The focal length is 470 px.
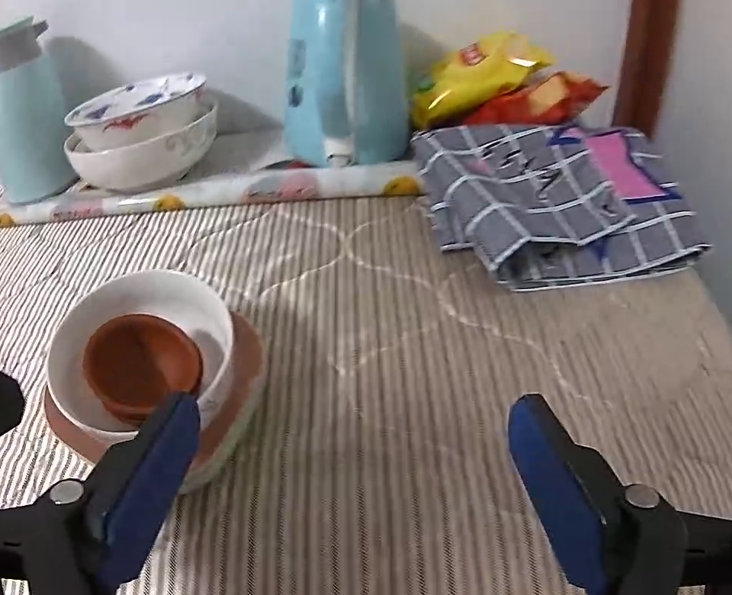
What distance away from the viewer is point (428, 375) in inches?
12.90

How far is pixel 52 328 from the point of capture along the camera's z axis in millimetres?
359

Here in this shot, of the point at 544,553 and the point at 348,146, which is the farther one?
the point at 348,146

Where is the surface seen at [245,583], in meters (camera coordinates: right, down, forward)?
(-0.066, 0.163, 0.225)

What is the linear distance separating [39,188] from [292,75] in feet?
1.19

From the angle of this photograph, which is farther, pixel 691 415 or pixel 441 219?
pixel 441 219

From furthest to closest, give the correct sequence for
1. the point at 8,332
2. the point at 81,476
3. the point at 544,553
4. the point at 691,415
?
the point at 8,332
the point at 691,415
the point at 81,476
the point at 544,553

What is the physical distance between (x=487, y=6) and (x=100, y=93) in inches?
21.73

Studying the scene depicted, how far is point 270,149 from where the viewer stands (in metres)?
0.56

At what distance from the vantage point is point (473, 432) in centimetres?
29.3

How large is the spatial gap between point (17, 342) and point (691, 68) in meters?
0.84

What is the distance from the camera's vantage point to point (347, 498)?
26.4cm

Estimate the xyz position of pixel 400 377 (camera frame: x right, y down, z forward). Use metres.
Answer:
(0.024, 0.056, 0.327)

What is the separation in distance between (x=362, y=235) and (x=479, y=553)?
0.29m

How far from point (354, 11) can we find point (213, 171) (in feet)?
0.86

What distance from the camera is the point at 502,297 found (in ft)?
1.24

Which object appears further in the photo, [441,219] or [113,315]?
[441,219]

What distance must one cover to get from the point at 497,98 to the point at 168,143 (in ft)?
1.20

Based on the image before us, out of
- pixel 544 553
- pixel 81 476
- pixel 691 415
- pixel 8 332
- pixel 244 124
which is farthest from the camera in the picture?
pixel 244 124

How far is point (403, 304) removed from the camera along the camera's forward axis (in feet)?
1.23

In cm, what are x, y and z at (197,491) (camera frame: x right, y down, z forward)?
(-10.4, 12.2, 26.3)

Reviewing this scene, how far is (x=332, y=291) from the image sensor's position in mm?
388

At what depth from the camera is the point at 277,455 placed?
284 millimetres
